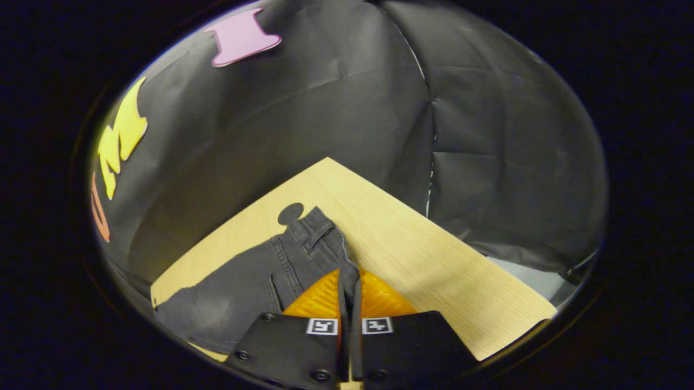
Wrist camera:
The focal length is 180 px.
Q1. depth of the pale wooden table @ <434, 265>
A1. 13.5cm.

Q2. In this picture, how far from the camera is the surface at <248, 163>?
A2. 35.1cm.

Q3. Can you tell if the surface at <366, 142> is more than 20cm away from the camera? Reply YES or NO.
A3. YES.

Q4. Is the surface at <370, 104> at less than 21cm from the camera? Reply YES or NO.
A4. NO.

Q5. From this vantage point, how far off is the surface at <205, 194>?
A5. 31.5cm.

